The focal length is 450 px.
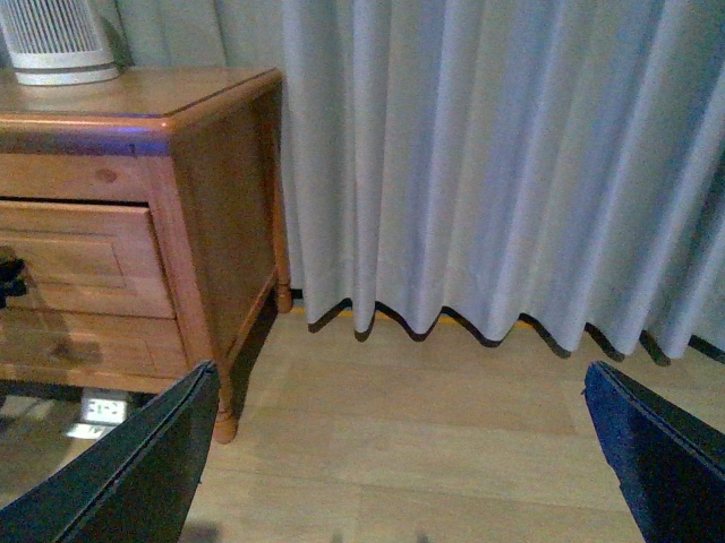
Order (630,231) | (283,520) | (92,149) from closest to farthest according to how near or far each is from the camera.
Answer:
1. (92,149)
2. (283,520)
3. (630,231)

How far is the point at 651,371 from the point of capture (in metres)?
0.906

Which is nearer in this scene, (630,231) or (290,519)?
(290,519)

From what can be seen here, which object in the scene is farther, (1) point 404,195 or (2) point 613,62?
(1) point 404,195

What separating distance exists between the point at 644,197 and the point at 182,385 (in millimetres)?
833

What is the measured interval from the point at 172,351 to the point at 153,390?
0.270ft

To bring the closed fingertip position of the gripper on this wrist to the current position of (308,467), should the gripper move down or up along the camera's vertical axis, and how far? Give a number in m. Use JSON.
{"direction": "down", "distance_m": 0.274}

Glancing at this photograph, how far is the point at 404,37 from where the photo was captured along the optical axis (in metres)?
0.680

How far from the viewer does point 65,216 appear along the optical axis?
50.6 cm

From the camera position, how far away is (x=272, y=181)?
2.635ft

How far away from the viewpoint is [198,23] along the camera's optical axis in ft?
2.409

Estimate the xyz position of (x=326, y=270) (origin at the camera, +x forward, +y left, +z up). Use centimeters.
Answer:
(90.6, 7.2, 1.2)

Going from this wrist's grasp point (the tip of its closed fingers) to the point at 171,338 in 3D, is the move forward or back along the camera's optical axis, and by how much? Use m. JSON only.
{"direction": "forward", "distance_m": 0.490}

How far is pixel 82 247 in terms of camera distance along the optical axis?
0.527m

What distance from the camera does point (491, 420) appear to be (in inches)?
30.97

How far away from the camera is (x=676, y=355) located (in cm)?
84.9

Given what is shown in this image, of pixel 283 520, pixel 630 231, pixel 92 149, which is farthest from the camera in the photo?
pixel 630 231

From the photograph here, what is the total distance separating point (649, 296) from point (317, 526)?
26.24 inches

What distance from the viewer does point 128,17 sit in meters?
0.736

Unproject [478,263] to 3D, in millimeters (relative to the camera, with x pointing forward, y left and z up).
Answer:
(875, -224, 27)

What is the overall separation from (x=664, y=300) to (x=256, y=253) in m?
0.762

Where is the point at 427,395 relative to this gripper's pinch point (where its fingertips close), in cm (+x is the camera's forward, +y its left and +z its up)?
(73.6, -11.2, -19.8)

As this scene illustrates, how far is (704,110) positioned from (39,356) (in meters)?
1.000

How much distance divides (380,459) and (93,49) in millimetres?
753

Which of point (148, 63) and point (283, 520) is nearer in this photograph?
point (283, 520)

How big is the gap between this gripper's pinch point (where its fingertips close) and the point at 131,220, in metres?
0.490

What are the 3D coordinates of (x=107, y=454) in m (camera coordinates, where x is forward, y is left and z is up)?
(0.071, 0.041, -0.028)
